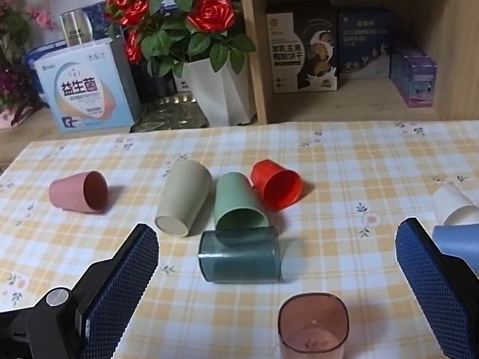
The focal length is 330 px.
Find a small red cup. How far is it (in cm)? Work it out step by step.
Location: (280, 186)
Edge pixels: (263, 160), (291, 205)
Size in pixels = sqrt((291 - 263)^2 + (205 - 160)^2) = 53 px
Actual size: about 8.1 cm
Depth = focal length * actual size / size in pixels = 330 * 8.1 / 53 = 50.4 cm
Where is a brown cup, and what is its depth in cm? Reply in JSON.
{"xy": [84, 193], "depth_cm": 48.9}
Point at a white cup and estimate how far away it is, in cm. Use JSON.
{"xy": [454, 210], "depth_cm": 38.3}
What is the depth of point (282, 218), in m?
0.483
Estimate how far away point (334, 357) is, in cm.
24.2
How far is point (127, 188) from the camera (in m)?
0.572
